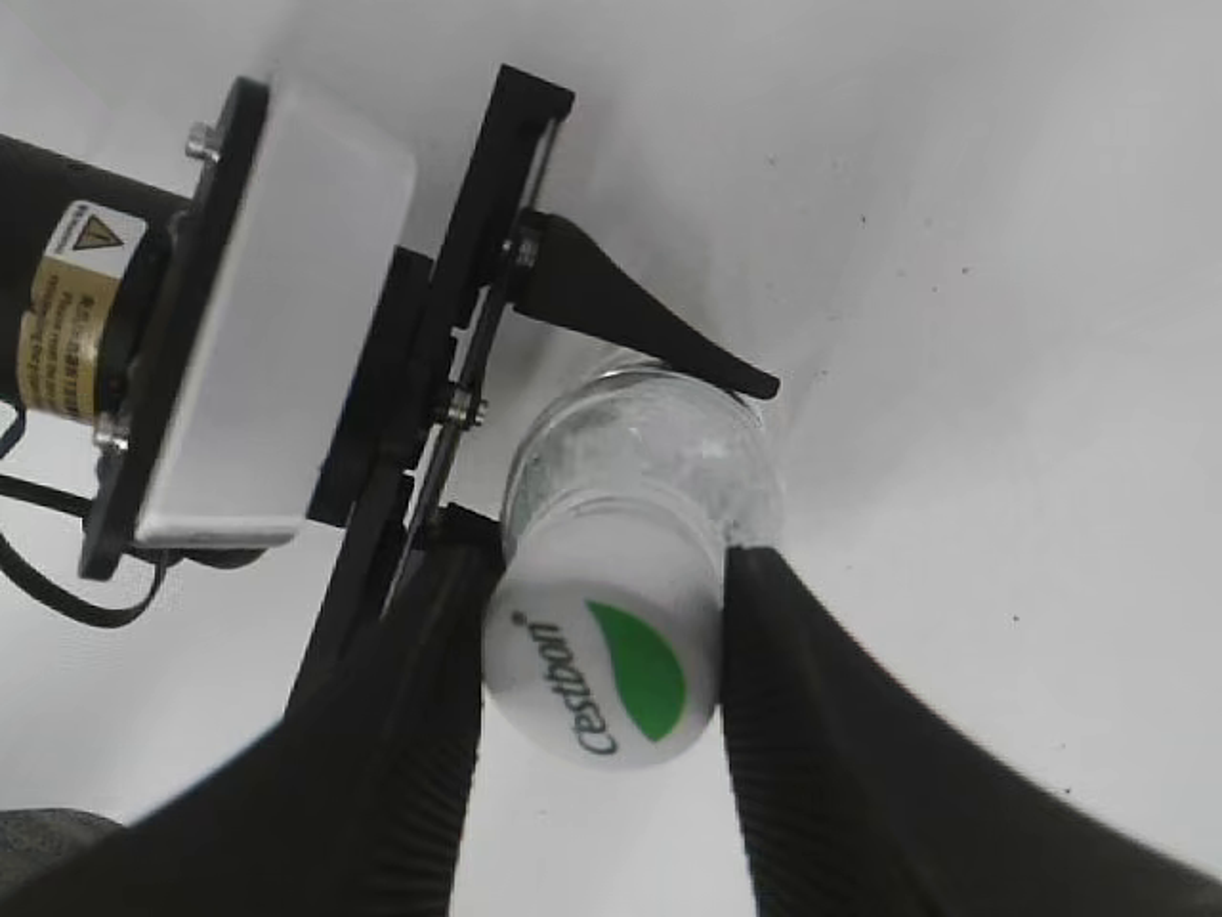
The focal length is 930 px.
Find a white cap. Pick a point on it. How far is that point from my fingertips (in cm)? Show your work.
Where the fingertips would meet: pixel (606, 620), depth ≈ 12.1 cm
White cap: pixel (604, 612), depth ≈ 11.2 cm
Forward = object depth - fingertip depth = 11.2 - 12.1 = -0.9 cm
Right of the fingertips ≈ 0.0 cm
Down from the fingertips ≈ -0.3 cm
Distance = √(forward² + right² + down²) = √((-0.9)² + 0.0² + (-0.3)²) = 0.9 cm
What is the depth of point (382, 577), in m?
0.22
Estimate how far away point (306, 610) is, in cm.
32.2
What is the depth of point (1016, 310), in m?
0.28
